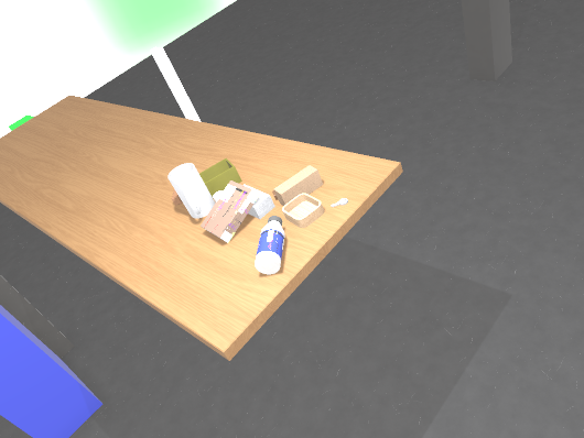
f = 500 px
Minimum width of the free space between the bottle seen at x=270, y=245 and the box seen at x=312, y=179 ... 6.2 centimetres
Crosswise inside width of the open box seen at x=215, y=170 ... 5.1 centimetres
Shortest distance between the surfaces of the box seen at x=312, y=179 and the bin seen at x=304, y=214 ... 1.0 centimetres
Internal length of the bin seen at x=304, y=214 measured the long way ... 6.6 centimetres
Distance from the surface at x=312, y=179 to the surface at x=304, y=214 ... 8.9 centimetres
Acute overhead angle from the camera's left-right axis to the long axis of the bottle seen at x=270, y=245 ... 85°
